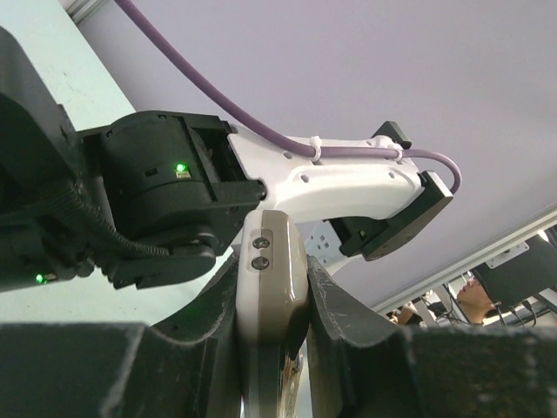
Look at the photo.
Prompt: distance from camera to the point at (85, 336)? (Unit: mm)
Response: 34 mm.

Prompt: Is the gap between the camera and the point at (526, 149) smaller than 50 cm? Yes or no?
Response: No.

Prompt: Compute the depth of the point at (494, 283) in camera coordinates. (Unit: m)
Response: 0.903 m.

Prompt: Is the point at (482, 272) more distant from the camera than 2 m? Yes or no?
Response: No.

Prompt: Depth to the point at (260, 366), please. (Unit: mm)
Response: 94 mm.

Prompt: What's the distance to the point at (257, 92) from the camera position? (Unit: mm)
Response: 805 mm.

